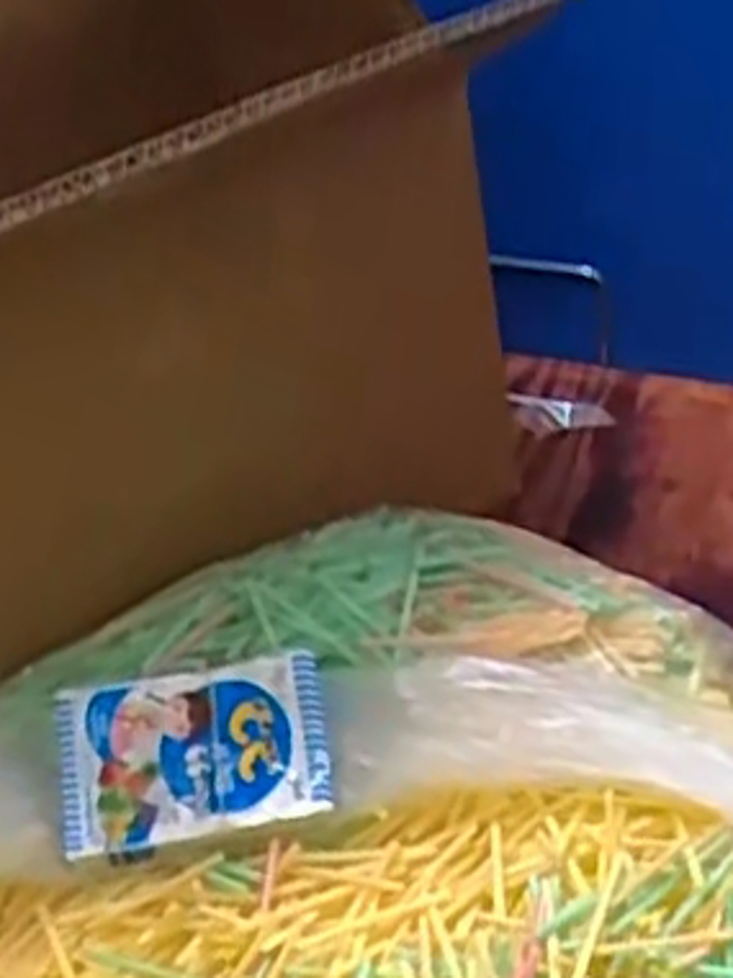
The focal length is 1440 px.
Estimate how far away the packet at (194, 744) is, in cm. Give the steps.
Edges: (59, 778), (328, 733)
True span ≈ 11.4 cm
Span in pixels = √((328 − 59)² + (778 − 733)²) = 273 px
Depth = focal length × true span / span in pixels = 1440 × 11.4 / 273 = 60.1 cm
